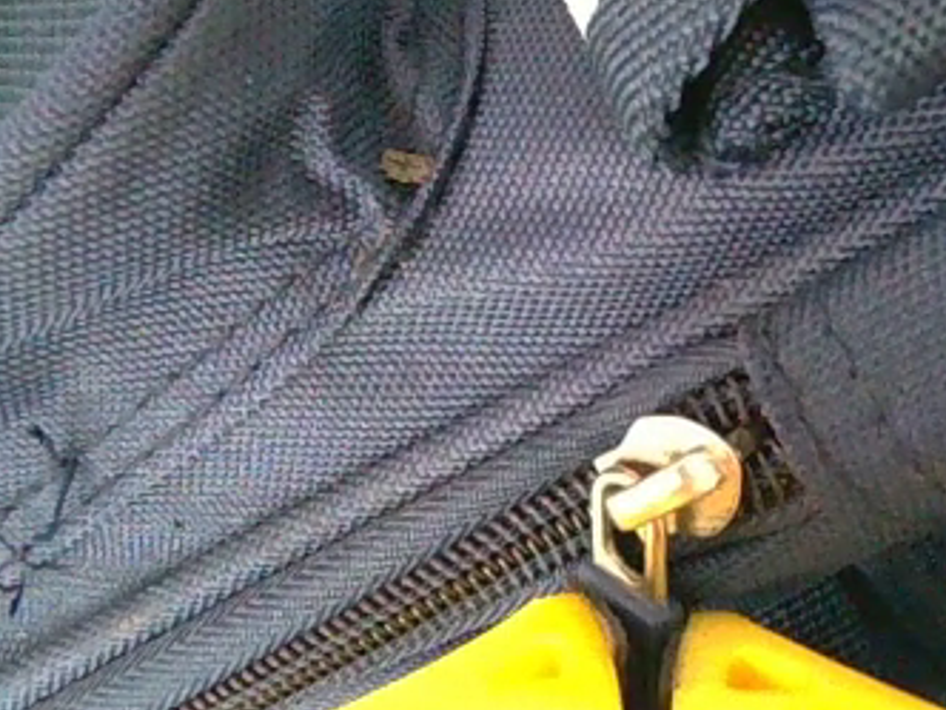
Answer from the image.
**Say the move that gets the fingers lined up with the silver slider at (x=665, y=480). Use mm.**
1 mm right; 18 mm up

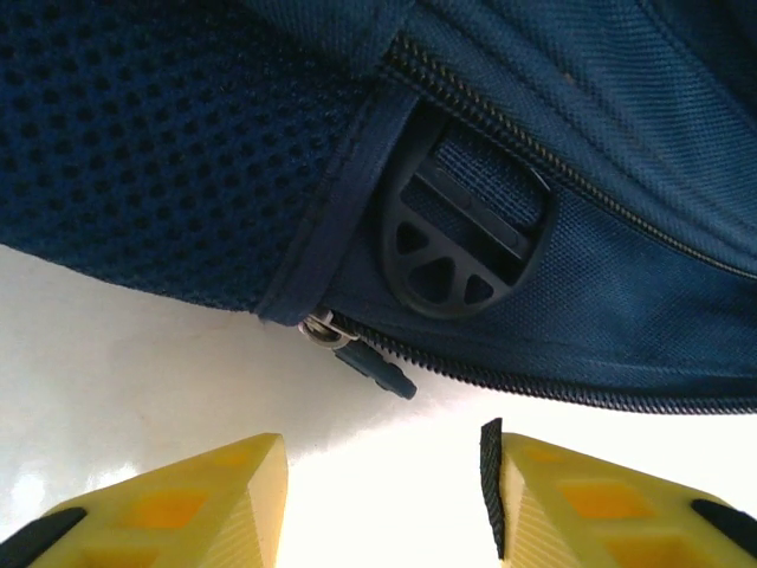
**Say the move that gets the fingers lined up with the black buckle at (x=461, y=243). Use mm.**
13 mm right; 42 mm up

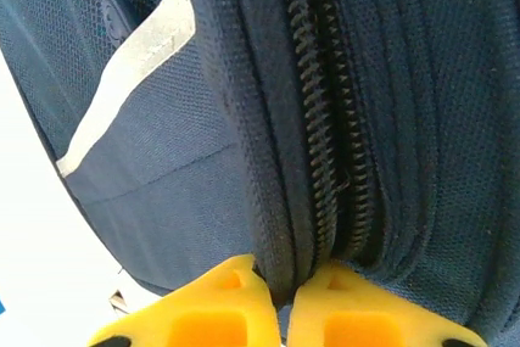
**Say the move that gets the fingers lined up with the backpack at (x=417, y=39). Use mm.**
23 mm right; 46 mm up

